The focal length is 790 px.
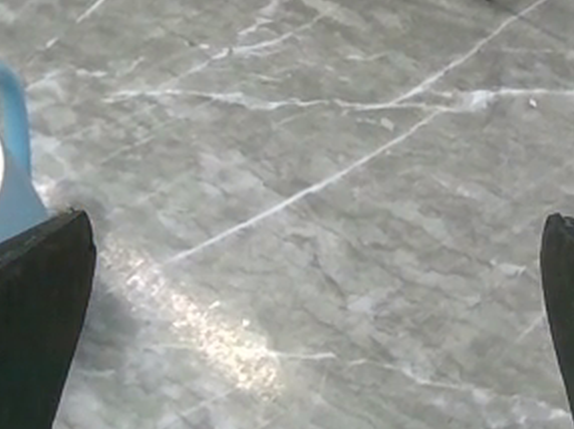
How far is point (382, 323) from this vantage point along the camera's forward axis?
1.288 feet

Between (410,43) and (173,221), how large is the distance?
175mm

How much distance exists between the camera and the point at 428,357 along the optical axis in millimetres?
383

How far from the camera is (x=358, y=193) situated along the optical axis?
42.4 centimetres

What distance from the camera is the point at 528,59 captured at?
1.483 feet

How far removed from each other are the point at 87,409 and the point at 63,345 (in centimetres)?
26.1

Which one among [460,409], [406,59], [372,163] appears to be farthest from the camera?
[406,59]

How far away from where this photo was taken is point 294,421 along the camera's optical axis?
377 millimetres

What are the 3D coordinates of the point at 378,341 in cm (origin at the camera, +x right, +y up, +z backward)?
(4.5, -6.1, -38.9)

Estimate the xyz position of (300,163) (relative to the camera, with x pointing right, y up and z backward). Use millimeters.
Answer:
(8, 29, -434)

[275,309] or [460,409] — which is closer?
[460,409]

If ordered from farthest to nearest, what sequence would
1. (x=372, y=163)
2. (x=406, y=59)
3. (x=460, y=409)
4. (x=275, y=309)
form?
(x=406, y=59), (x=372, y=163), (x=275, y=309), (x=460, y=409)

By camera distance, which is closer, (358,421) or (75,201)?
(358,421)

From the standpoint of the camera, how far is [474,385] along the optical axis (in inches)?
14.79

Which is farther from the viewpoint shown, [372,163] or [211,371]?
[372,163]

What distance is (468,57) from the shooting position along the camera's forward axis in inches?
17.96

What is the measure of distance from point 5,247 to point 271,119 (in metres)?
0.328

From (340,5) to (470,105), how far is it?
0.106 metres

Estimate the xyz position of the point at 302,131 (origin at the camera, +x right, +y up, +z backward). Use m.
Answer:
(0.009, 0.047, -0.444)

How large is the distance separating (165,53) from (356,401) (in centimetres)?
23.4

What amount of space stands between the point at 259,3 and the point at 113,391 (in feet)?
0.803

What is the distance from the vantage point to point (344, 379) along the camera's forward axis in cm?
38.3

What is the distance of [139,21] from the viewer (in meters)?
0.487
